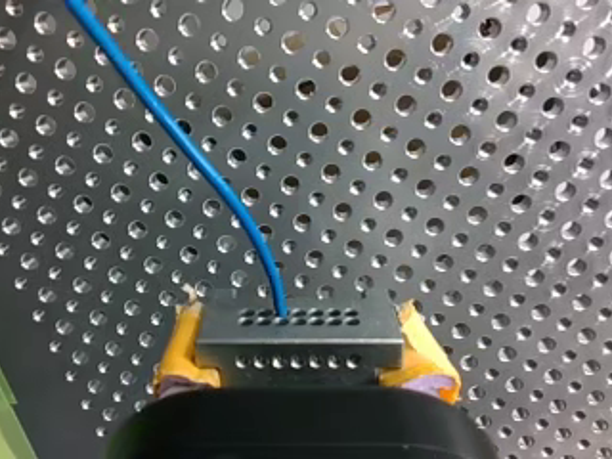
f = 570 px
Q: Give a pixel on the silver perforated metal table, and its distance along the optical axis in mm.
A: x=503, y=192, 273 mm
